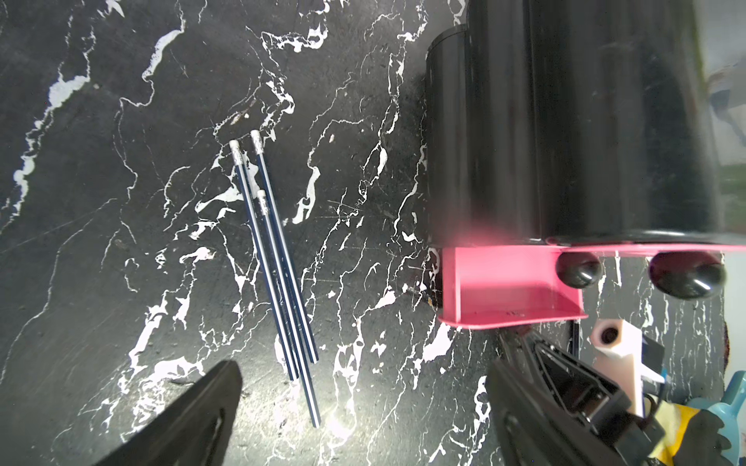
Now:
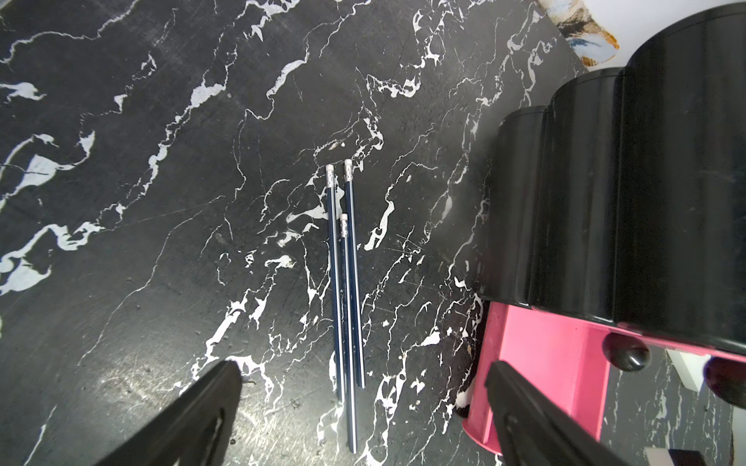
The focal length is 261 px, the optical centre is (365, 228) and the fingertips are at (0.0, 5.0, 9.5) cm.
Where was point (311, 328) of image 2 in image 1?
[247, 316]
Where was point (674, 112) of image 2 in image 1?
out of view
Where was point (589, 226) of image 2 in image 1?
[514, 148]
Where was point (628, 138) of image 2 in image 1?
[538, 35]
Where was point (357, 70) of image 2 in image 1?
[248, 30]
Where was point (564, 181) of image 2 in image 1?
[485, 101]
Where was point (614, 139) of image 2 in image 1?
[526, 40]
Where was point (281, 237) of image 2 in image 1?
[193, 229]
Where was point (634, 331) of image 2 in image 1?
[563, 244]
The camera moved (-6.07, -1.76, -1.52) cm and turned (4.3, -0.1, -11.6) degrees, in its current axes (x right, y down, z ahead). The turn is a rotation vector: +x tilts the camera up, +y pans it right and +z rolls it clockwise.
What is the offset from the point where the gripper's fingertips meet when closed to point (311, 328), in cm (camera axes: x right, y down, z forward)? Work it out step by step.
Same point in image 1: (247, 316)
Lens distortion: small
Without the rotation = (247, 316) rotated by (-4.3, 0.1, 11.6) degrees = (227, 312)
Parallax in x = 227 - 311 = -84 px
Pixels from centre = 227 - 365 = -138 px
Depth = (focal length × move right - pixels from centre × move ahead) / parallax = (261 × (-6.07) - (-138) × (-1.52)) / (-84) = (-1584.27 - 209.76) / (-84) = -1794.03 / (-84) = 21.4 cm
Right of the camera ≈ -4.4 cm
Down from the camera ≈ 7.7 cm
From the fingertips = (right, down, depth) - fingertips = (-4.4, 7.7, 21.4) - (0.0, 5.0, 9.5) = (-4.4, 2.7, 11.9) cm
Between the fingers? no
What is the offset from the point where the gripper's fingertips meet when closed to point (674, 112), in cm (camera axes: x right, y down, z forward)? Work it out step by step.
Same point in image 1: out of view, so can't triangulate
Depth ≈ 16.9 cm
Right of the camera ≈ 20.1 cm
Down from the camera ≈ -7.1 cm
From the fingertips = (right, down, depth) - fingertips = (20.1, -7.1, 16.9) - (0.0, 5.0, 9.5) = (20.1, -12.1, 7.4) cm
Between the fingers? no
